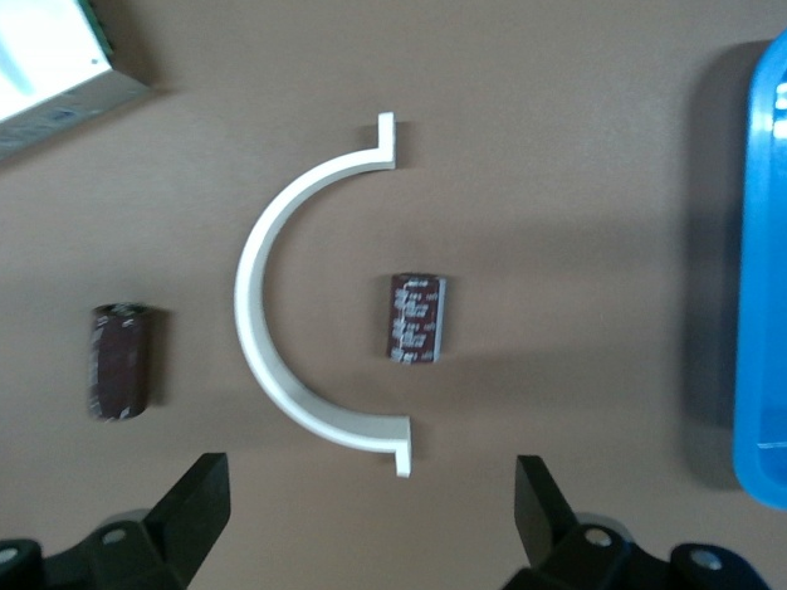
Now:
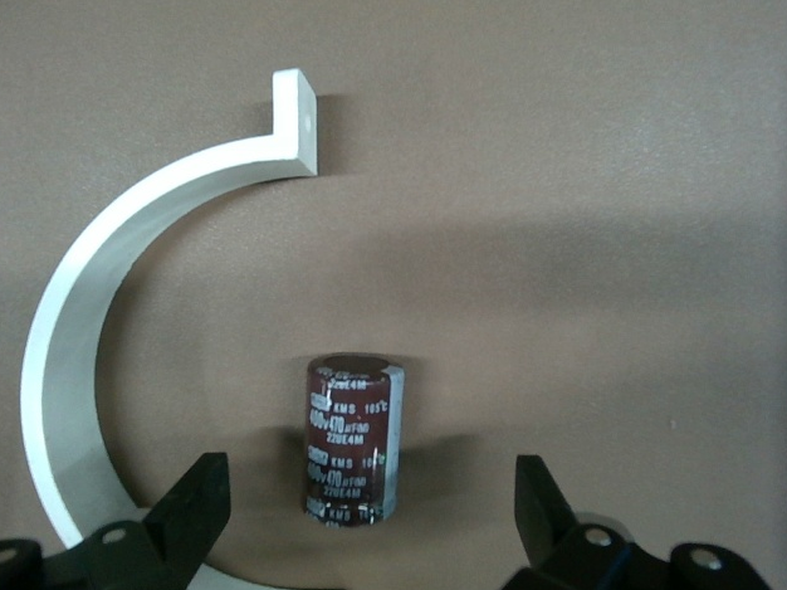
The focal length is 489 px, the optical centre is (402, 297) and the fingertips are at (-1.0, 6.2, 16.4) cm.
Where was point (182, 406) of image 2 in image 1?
[314, 303]
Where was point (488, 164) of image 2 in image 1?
[494, 162]
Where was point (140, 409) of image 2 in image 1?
[290, 304]
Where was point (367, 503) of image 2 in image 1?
[426, 352]
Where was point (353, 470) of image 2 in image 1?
[419, 330]
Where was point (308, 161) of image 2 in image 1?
[393, 162]
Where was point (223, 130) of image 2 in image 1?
[340, 142]
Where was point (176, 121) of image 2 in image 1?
[313, 136]
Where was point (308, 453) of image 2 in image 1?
[393, 324]
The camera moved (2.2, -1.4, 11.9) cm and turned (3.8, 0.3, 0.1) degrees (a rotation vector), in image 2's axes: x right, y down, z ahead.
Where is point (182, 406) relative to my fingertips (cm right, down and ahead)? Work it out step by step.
Same point in image 1: (314, 303)
Lens distortion: small
With the camera's turn undone = (314, 303) rotated by (-3.8, -0.3, -0.1) degrees = (311, 336)
Shift in x = 311 − 182 = 129 px
Pixels from centre = 311 − 402 = -91 px
Depth = (focal length × move right − pixels from centre × move ahead) / shift = (489 × 2.2 − (-91) × 11.9) / 129 = (1075.8 − (-1082.9)) / 129 = 2158.7 / 129 = 16.7 cm
Right of the camera = (x − centre x) × depth / focal length = (182 − 402) × 16.7 / 489 = -7.5 cm
Down from the camera = (y − centre y) × depth / focal length = (406 − 297) × 16.7 / 489 = 3.7 cm
From the fingertips = (right, down, depth) − fingertips = (-7.5, 3.7, 16.7) − (-1.0, 6.2, 16.4) = (-6.5, -2.5, 0.3) cm
Between the fingers? no
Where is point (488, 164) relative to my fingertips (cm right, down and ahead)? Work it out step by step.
Same point in image 1: (494, 162)
Lens distortion: small
With the camera's turn undone = (494, 162) rotated by (-3.8, -0.3, -0.1) degrees = (490, 196)
Shift in y = 196 − 164 = 32 px
Pixels from centre = 196 − 297 = -101 px
Depth = (focal length × move down − pixels from centre × move ahead) / shift = (489 × (-1.4) − (-101) × 11.9) / 32 = (-684.6 − (-1201.9)) / 32 = 517.3 / 32 = 16.2 cm
Right of the camera = (x − centre x) × depth / focal length = (488 − 402) × 16.2 / 489 = 2.8 cm
Down from the camera = (y − centre y) × depth / focal length = (164 − 297) × 16.2 / 489 = -4.4 cm
From the fingertips = (right, down, depth) − fingertips = (2.8, -4.4, 16.2) − (-1.0, 6.2, 16.4) = (3.8, -10.6, -0.2) cm
Between the fingers? no
